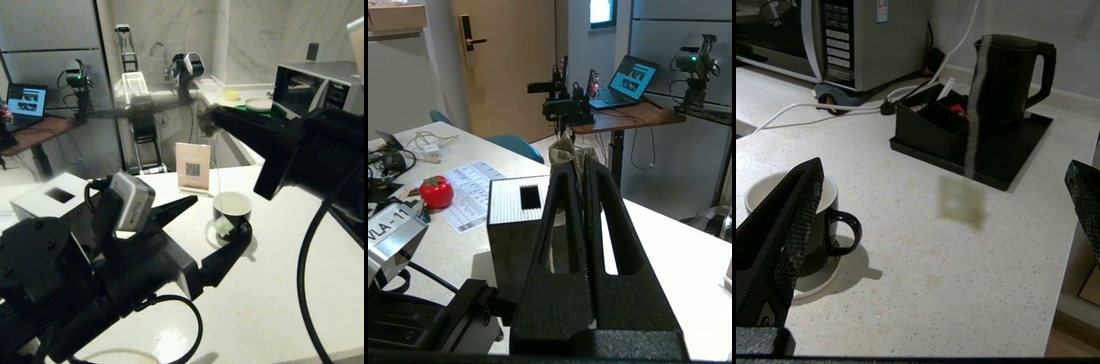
**Question:** Straight-line distance, the crumpled tea bag located at column 565, row 151 to the surface at column 607, row 119 (m)? A rough figure will do. Format: JSON
**Answer:** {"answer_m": 1.3}

**Question:** Estimate the distance between the camera and the surface at column 633, row 57. Measure in m. A rough figure will do. Format: JSON
**Answer:** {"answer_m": 1.7}

**Question:** Depth reading at the surface at column 673, row 28 (m)? A rough figure will do. Format: JSON
**Answer:** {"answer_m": 1.6}

**Question:** What distance separates the surface at column 600, row 48 from the camera (m)? A rough figure will do. Format: JSON
**Answer:** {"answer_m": 3.5}

**Question:** How far away does the surface at column 492, row 58 sit from the point where this was shot (m)? A rough figure will do. Format: JSON
**Answer:** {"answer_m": 2.5}

**Question:** Tell me which of the surface at column 607, row 119 and the crumpled tea bag located at column 565, row 151 is more distant from the lens. Format: JSON
**Answer:** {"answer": "surface at column 607, row 119"}

